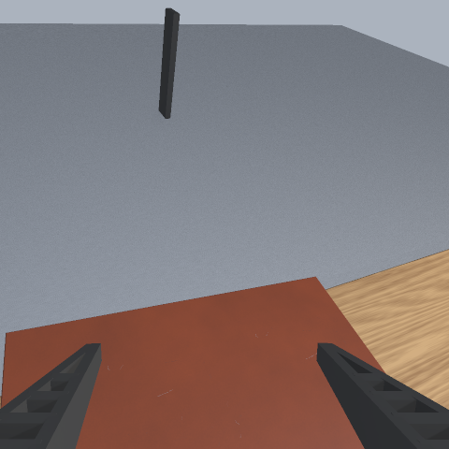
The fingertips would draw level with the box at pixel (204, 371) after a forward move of 10.0 cm.
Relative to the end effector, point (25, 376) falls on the left.
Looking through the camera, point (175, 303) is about 27.0 cm away.
